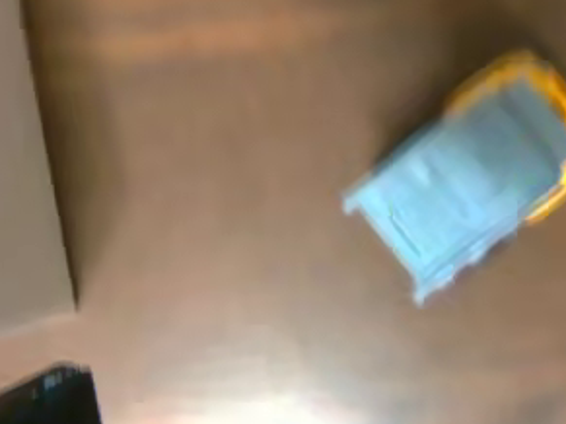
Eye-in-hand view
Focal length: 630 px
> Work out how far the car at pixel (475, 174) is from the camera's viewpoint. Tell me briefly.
Looks like 0.215 m.
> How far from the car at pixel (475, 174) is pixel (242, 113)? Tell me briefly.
About 0.129 m, straight-line.
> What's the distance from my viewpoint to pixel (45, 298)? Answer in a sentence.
It's 0.295 m away.
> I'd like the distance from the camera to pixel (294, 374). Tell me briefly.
Estimated at 0.301 m.
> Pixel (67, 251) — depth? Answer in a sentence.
The depth is 0.323 m.
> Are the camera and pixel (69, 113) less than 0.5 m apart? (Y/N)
Y
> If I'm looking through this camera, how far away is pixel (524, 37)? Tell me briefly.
Depth: 0.278 m.
